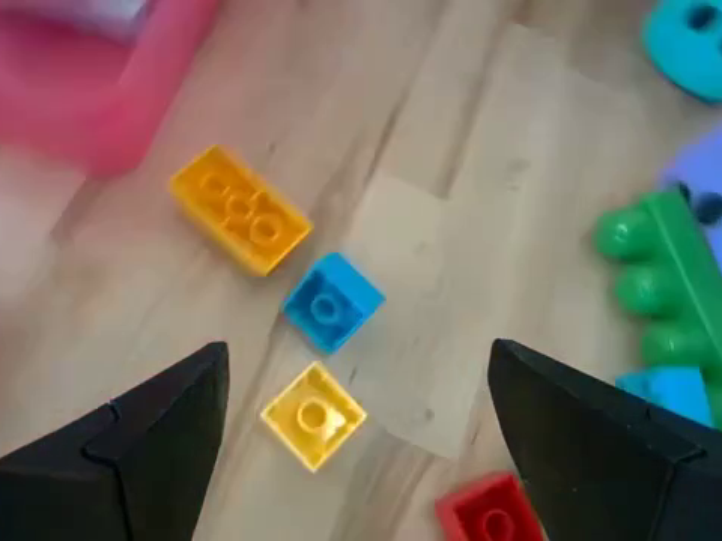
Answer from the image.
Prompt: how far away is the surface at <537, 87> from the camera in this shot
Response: Its depth is about 32.1 centimeters.

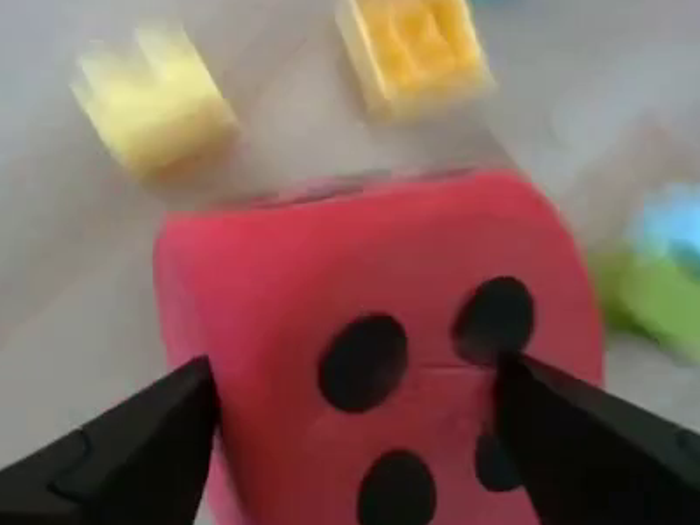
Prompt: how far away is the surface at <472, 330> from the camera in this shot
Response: Its depth is about 10.2 centimeters.

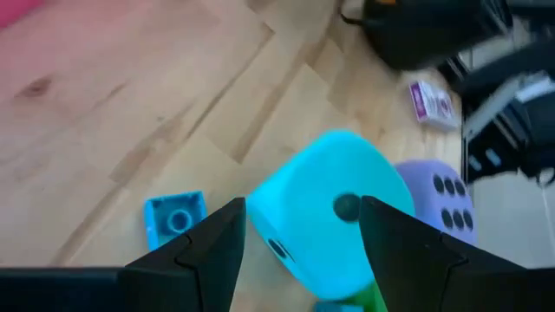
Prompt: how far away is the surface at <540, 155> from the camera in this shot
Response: Its depth is about 60.0 centimeters.

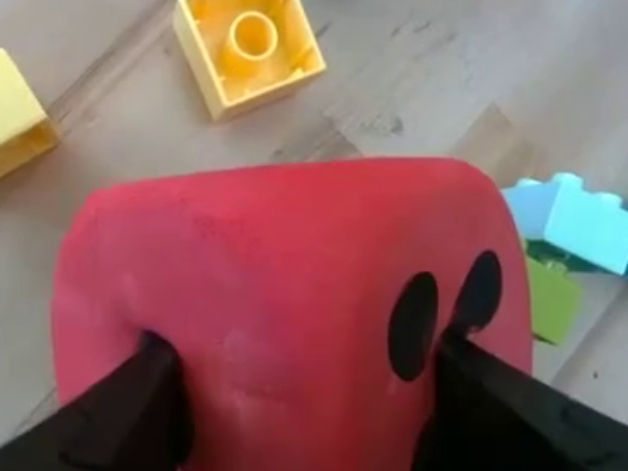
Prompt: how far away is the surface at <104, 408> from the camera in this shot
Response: Its depth is about 6.8 centimeters.

